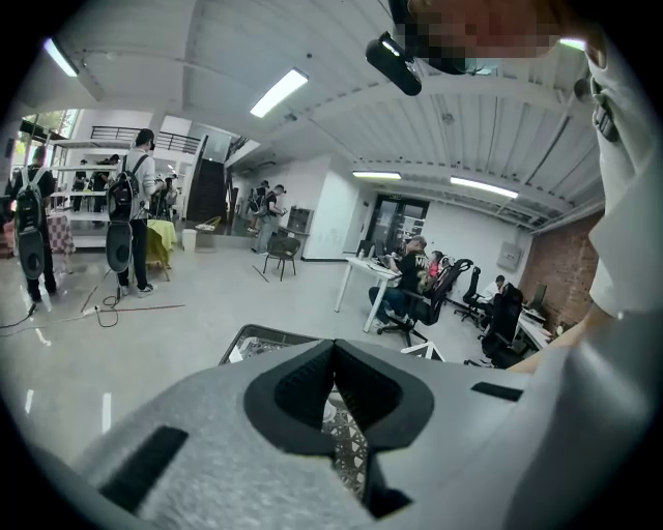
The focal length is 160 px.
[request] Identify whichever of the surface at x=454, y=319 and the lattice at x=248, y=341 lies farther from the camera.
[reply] surface at x=454, y=319
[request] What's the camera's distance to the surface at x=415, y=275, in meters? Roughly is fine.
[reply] 1.6
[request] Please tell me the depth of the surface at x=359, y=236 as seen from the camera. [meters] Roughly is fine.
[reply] 5.0
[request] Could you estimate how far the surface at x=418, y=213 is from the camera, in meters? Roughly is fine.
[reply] 4.1
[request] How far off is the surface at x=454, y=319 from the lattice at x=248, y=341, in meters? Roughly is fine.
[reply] 3.7
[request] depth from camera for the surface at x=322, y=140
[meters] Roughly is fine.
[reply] 2.8
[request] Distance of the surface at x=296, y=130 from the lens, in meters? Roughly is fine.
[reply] 2.6
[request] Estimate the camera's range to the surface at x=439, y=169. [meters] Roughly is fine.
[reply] 2.4
